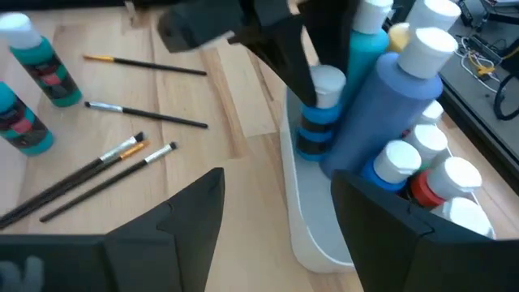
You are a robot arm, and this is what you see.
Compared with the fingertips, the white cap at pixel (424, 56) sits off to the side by 96 mm right.
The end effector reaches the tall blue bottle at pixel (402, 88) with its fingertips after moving 89 mm right, 31 mm up and 86 mm forward.
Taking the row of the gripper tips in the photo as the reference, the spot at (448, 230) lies below it.
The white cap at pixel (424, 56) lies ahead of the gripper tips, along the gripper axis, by 80 mm.
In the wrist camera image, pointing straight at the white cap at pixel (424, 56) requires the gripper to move up.
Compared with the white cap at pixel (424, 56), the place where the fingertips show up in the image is lower.
